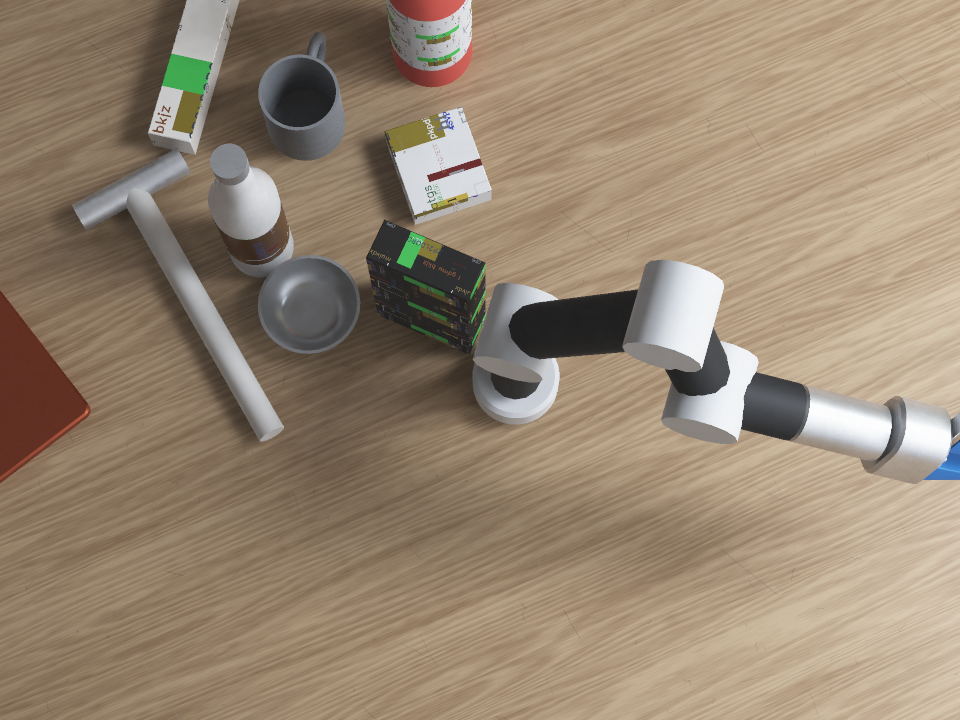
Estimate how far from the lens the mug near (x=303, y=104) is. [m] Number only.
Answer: 1.79
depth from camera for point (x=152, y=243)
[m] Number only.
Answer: 1.74
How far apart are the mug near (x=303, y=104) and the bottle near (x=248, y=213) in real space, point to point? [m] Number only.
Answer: 0.22
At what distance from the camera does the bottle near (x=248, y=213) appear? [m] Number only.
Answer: 1.60
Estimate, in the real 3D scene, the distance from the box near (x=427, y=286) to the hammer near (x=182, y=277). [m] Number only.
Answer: 0.28
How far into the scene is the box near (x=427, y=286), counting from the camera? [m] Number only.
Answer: 1.57
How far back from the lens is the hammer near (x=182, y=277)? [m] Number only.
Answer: 1.73
